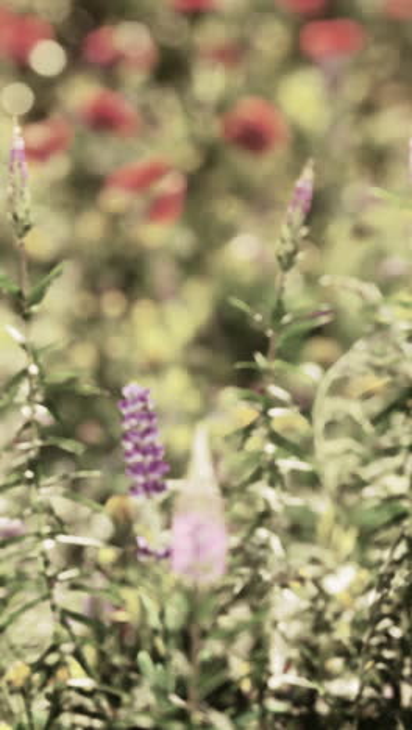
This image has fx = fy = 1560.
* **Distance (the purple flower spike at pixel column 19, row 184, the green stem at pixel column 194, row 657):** 26 centimeters
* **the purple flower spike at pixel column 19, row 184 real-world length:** 6 centimeters
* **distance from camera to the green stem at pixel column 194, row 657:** 80 centimeters
